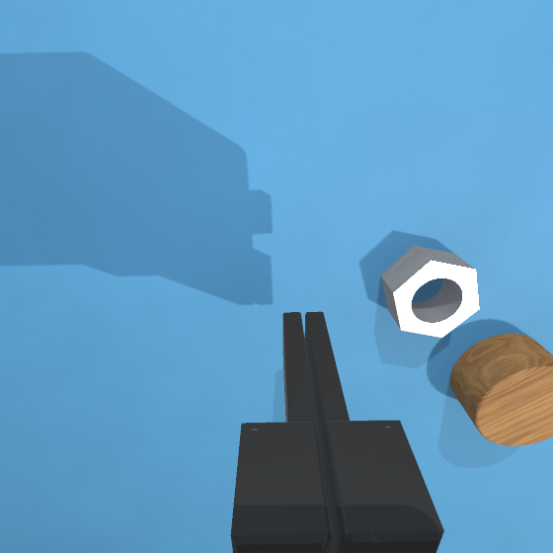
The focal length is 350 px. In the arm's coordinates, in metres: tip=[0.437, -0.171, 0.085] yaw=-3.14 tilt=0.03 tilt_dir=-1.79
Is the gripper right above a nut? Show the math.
Nut: at (442, 303)
Going straight down, the gripper lands at: (297, 300)
Offset right in the image ≈ 0.062 m
Offset up in the image ≈ 0.002 m
Image right, in the arm's axes = (cos(yaw), sin(yaw)) = (cos(-3.14), sin(-3.14)) = (-1.000, -0.002)
Image up, in the arm's axes = (-sin(yaw), cos(yaw)) = (0.002, -1.000)
Move = offset right * image right + offset up * image up = 0.062 * (-1.000, -0.002) + 0.002 * (0.002, -1.000) = (-0.062, -0.002) m
New position = tip + move = (0.437, -0.171) + (-0.062, -0.002) = (0.375, -0.173) m
Distance to move = sqrt((-0.062)^2 + (-0.002)^2) = 0.062 m
Lined up (within 0.02 m)? 0.062 >= 0.02, so no
